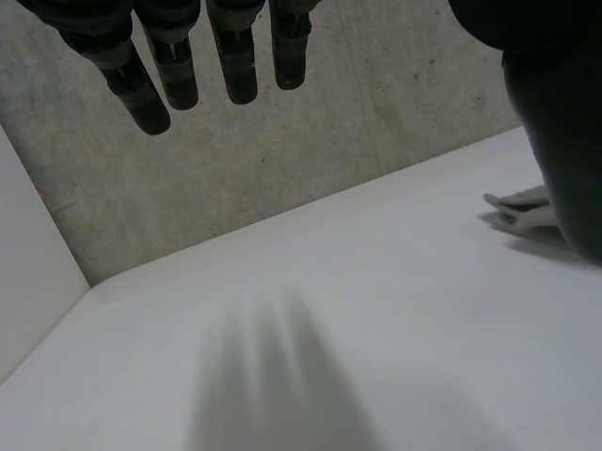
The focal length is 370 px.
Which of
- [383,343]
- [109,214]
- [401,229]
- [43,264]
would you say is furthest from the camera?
[109,214]

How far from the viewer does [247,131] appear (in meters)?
0.631

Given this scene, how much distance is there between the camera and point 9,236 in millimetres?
486

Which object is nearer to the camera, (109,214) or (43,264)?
(43,264)

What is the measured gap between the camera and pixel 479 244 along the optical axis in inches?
12.74

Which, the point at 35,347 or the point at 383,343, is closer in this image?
the point at 383,343

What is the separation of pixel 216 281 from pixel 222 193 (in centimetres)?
24.1

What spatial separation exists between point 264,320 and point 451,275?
156mm

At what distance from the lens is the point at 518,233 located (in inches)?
12.51

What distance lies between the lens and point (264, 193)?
662mm

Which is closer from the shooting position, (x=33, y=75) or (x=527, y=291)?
(x=527, y=291)

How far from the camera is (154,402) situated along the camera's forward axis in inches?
10.08

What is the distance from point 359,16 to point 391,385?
0.612 metres

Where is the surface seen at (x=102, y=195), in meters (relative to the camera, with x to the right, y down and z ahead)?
(-0.335, -0.055, 0.615)

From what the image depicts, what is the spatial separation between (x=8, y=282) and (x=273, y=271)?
1.091 feet

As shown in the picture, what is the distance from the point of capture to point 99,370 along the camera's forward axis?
1.077 feet

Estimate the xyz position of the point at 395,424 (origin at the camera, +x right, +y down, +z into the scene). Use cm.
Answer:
(4.5, 9.4, 17.7)

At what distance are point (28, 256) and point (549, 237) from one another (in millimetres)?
617

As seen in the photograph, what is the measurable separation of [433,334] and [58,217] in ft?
2.053

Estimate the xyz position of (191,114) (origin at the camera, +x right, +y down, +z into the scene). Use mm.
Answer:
(-183, -189, 608)

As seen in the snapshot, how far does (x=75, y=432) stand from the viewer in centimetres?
25.2

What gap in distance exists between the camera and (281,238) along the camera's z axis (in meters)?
0.531

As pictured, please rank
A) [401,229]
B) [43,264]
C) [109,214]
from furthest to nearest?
[109,214] > [43,264] > [401,229]
